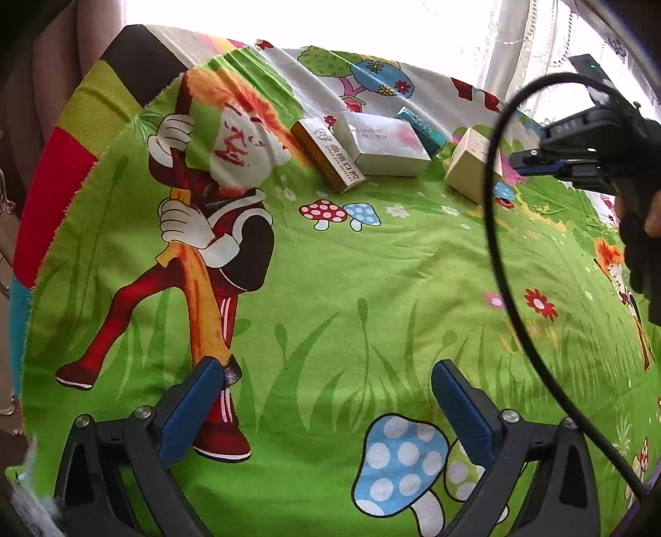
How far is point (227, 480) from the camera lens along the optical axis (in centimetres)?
7.2

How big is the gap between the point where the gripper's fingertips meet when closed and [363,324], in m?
0.03

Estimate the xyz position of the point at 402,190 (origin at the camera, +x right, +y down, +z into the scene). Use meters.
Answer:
(0.076, -0.095, 0.235)

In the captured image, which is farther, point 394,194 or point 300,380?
point 394,194

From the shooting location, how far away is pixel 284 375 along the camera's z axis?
0.11m

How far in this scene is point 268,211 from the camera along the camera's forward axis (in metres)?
0.18

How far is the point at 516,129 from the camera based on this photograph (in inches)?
11.18

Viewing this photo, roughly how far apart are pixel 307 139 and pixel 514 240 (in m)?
0.23

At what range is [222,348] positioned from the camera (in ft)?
0.36

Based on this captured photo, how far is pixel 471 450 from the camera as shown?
2.60 inches

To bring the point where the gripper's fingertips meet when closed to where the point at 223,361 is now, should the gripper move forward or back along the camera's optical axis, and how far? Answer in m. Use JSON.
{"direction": "back", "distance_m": 0.022}

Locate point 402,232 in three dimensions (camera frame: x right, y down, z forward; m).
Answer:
(0.059, -0.041, 0.190)

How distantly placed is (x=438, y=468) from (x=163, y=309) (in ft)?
0.48

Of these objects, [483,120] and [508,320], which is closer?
[508,320]

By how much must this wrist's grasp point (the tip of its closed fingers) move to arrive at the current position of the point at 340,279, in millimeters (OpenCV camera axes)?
(9, -39, 24)

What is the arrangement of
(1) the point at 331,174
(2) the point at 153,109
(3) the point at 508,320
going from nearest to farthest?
(2) the point at 153,109
(3) the point at 508,320
(1) the point at 331,174

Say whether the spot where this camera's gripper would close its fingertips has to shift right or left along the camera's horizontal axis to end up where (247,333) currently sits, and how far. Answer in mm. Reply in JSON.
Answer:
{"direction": "left", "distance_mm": 39}

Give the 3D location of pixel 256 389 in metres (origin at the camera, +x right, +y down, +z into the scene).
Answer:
(-0.032, 0.048, 0.108)

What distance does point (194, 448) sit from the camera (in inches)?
3.08

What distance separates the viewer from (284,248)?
0.17 m

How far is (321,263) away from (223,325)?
0.238ft

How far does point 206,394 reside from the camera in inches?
3.40

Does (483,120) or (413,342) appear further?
(483,120)

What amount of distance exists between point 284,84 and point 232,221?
0.601 feet

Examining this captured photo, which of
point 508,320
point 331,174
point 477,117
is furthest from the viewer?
point 477,117

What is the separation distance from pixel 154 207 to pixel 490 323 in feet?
0.70

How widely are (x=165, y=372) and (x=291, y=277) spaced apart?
90mm
